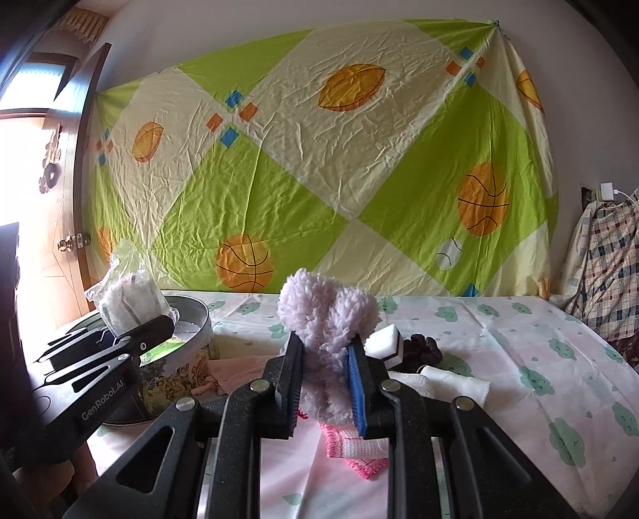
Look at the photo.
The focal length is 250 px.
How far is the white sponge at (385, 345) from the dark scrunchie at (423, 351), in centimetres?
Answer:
About 5.9 centimetres.
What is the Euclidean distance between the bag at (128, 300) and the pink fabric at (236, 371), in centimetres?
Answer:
About 16.2 centimetres.
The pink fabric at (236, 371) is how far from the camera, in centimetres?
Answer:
About 25.6 centimetres.
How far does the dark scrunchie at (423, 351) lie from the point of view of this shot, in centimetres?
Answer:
About 26.8 centimetres.
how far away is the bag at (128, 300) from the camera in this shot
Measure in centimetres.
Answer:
About 13.0 centimetres.
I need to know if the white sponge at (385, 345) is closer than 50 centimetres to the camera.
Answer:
Yes.
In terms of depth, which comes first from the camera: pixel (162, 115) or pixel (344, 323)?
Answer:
Pixel (344, 323).
